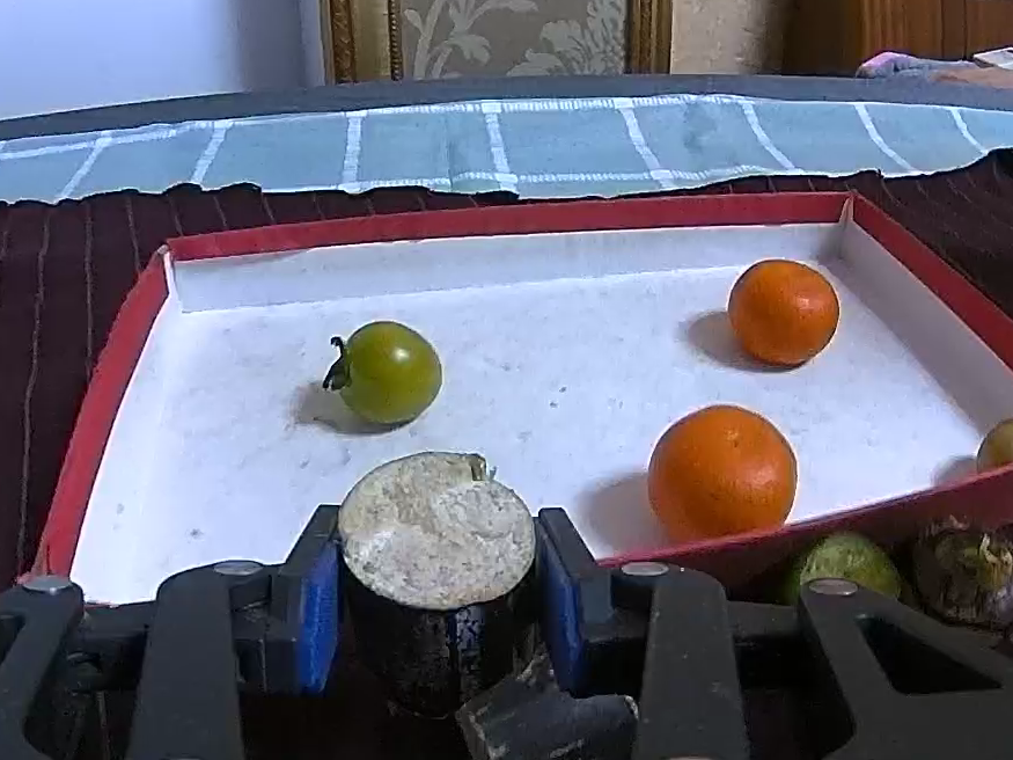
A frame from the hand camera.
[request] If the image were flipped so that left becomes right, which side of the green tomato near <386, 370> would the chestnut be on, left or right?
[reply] left
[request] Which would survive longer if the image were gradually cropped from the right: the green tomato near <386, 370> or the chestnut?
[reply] the green tomato
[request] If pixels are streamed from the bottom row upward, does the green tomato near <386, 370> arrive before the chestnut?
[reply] no
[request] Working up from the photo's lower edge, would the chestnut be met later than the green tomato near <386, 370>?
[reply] no
